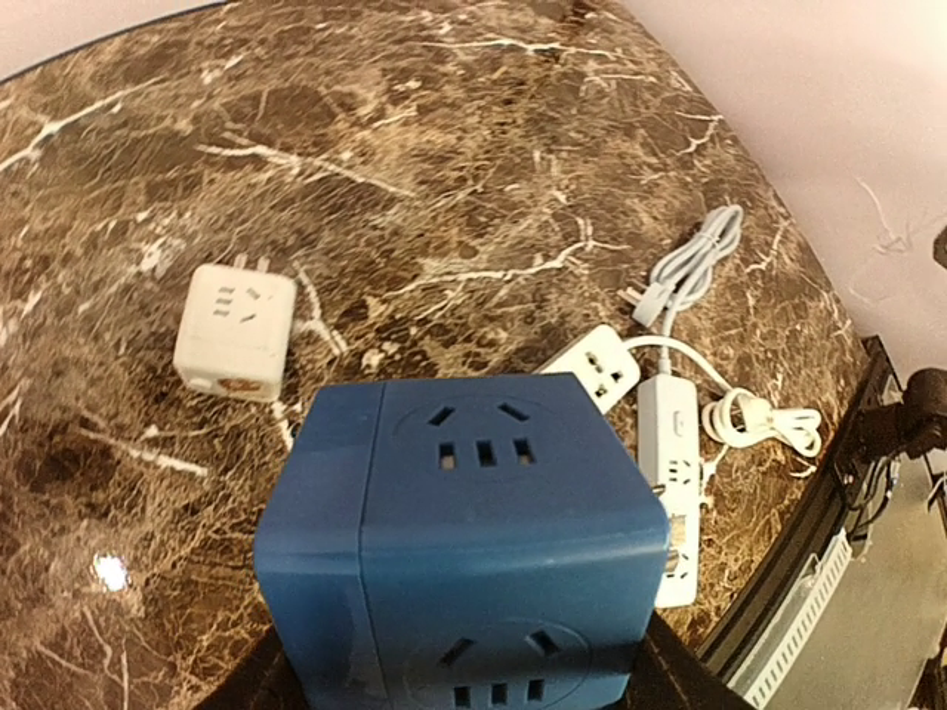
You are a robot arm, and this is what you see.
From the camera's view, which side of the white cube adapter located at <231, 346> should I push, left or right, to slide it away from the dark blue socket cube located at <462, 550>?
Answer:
right
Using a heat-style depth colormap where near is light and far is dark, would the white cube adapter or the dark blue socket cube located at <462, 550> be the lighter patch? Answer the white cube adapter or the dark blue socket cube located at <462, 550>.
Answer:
the dark blue socket cube
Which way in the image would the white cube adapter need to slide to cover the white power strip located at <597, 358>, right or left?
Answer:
right
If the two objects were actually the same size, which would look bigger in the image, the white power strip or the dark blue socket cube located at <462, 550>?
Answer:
the dark blue socket cube
